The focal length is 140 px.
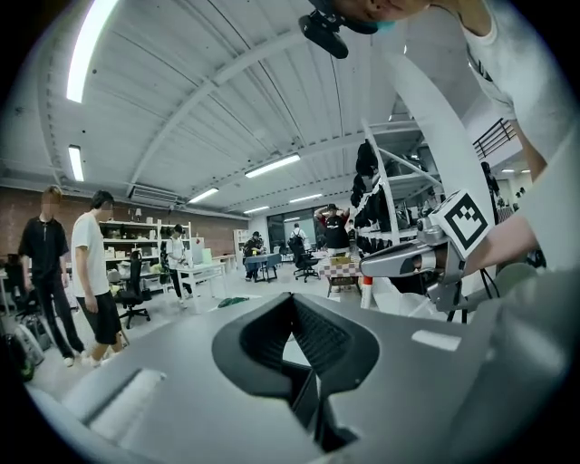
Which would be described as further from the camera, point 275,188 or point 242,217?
point 242,217

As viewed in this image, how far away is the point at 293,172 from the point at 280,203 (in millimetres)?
1357

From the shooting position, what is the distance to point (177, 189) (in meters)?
3.06

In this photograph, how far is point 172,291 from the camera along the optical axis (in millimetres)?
2752

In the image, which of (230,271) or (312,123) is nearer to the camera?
(312,123)

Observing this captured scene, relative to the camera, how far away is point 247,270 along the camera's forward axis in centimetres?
350.6

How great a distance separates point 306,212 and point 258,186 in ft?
6.09

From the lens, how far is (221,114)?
1433 millimetres

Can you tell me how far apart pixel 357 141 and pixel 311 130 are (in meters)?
0.87

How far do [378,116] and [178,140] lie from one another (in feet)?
10.91

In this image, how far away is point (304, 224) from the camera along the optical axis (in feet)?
15.54

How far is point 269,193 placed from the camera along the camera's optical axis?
4.54m

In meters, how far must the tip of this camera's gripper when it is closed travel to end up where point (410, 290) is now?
0.22

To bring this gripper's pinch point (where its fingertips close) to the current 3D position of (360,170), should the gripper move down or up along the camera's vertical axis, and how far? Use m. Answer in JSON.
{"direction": "up", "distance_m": 0.599}

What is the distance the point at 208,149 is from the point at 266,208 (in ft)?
9.62

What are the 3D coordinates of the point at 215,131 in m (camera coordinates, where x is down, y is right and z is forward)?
(-1.508, -1.189, 1.703)

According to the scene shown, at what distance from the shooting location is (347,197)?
15.253ft

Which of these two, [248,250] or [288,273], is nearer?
[248,250]

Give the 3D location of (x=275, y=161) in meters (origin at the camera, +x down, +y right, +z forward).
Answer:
(-1.202, -0.297, 2.307)

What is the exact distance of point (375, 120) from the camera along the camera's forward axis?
1.75 m

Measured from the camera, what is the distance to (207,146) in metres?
1.97

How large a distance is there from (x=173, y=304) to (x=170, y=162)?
112.41 inches

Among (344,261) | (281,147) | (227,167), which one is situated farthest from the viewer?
(227,167)

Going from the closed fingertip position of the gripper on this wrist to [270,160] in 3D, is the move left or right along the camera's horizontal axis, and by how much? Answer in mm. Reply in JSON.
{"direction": "left", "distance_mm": 466}

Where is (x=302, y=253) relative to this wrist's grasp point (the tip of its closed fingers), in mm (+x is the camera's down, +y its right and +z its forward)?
(582, 263, 3315)

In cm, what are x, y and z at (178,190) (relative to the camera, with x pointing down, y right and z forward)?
(-106.3, -320.0, 312.9)

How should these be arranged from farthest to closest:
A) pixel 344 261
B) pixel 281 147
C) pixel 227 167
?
pixel 227 167 > pixel 281 147 > pixel 344 261
